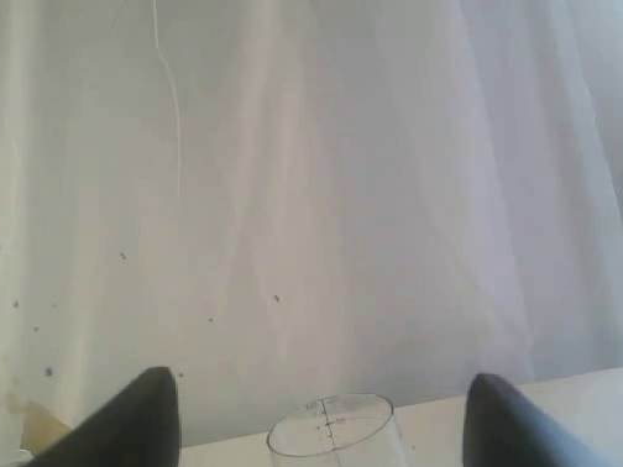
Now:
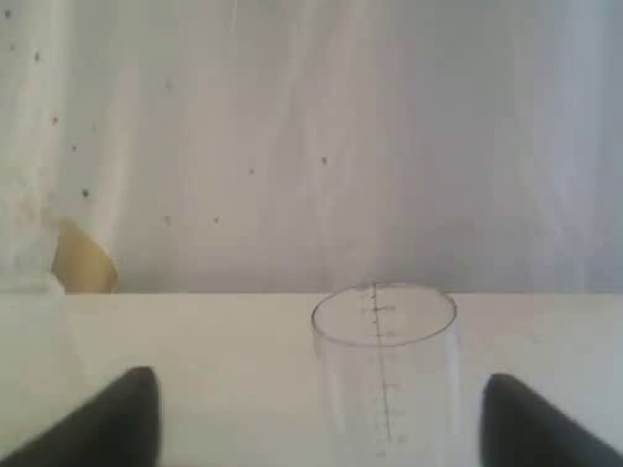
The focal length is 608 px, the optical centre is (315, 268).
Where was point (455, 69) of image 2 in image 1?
[373, 204]
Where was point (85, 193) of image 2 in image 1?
[49, 371]
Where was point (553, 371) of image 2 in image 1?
hidden
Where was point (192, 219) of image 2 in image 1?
hidden
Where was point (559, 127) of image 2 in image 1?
[473, 239]
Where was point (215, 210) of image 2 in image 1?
[177, 365]
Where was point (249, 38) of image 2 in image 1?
[188, 207]
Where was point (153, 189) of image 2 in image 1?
[115, 355]
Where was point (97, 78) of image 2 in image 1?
[52, 263]
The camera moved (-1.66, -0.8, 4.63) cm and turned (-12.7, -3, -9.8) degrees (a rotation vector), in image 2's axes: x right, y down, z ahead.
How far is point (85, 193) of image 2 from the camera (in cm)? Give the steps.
In image 1: (49, 371)
Lens distortion: small
Without the rotation = (49, 371) rotated by (12.7, 3, 9.8) degrees = (85, 192)
Parallax in y = 192 − 193 = -1 px, too small to triangulate
Depth by eye ≈ 76.7 cm
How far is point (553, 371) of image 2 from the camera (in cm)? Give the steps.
In image 1: hidden, so can't triangulate
Depth by eye ≈ 49.5 cm
